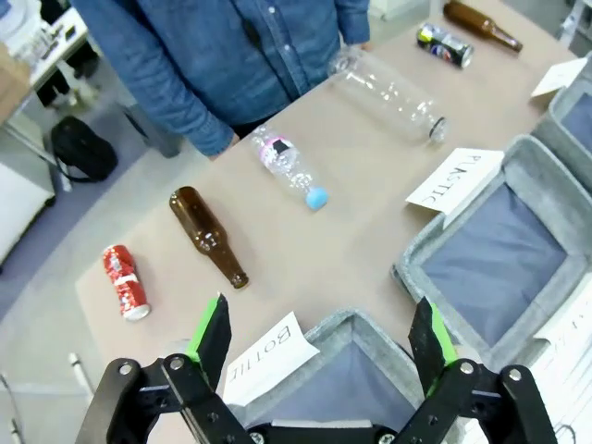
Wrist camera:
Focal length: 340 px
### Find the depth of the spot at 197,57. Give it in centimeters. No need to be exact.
Close to 51 cm.

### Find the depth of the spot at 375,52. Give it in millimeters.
I'd estimate 608 mm.

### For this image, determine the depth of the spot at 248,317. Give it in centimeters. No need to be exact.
Approximately 49 cm.

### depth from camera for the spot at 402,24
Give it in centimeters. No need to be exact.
I'd say 180 cm.

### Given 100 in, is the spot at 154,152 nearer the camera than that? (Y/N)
Y

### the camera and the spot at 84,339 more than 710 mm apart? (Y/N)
Y

